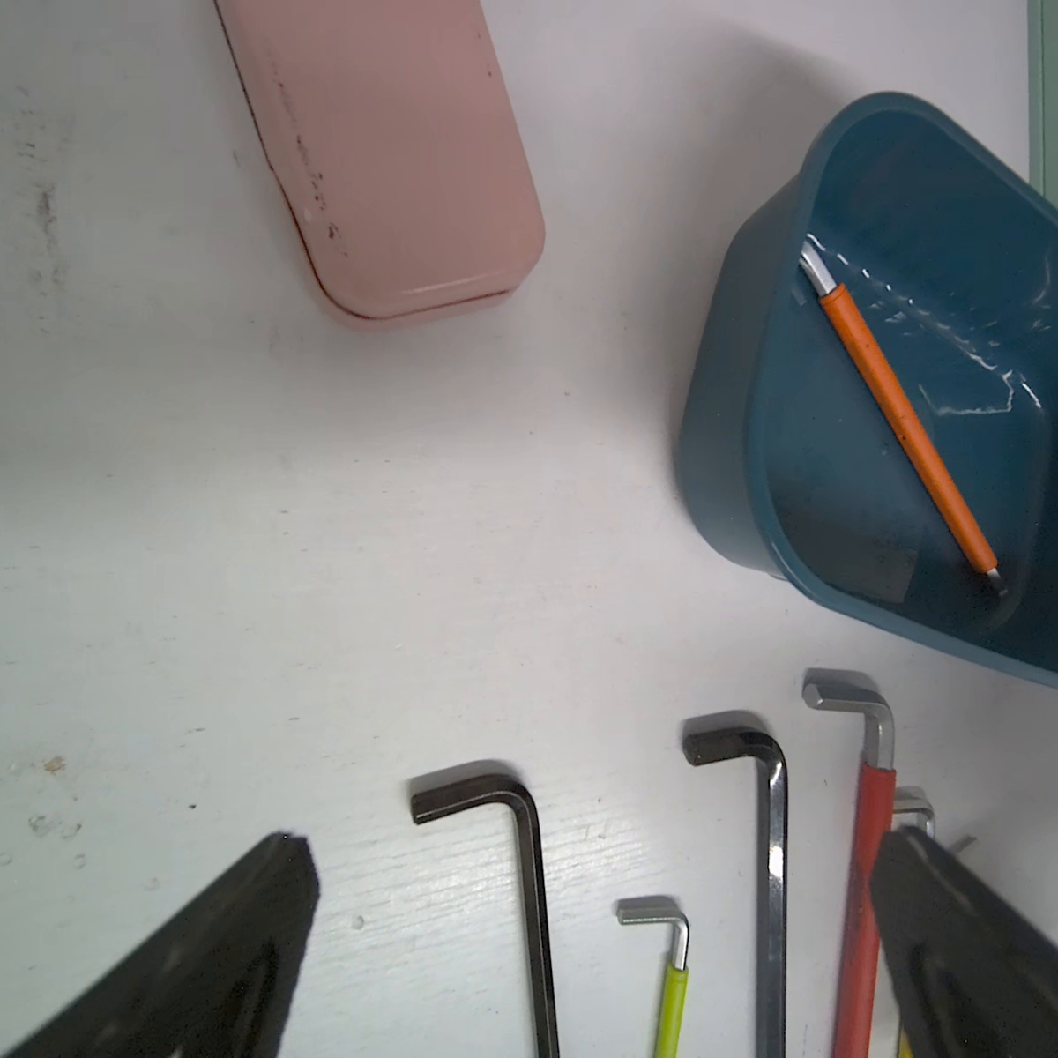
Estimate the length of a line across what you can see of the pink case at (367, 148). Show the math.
Physical span ≈ 7.1 cm
Edge pixels: (276, 176), (510, 105)
Apparent span = √((510 − 276)² + (176 − 105)²) = 245 px
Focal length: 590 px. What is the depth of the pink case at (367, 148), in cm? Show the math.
Depth = focal length × physical span ÷ apparent span = 590 × 7.1 ÷ 245 = 17.1 cm
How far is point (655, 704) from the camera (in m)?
0.236
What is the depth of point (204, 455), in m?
0.175
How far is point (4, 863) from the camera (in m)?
0.158
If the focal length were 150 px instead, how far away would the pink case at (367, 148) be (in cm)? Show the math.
Depth = focal length × physical span ÷ apparent span = 150 × 7.1 ÷ 245 = 4.3 cm
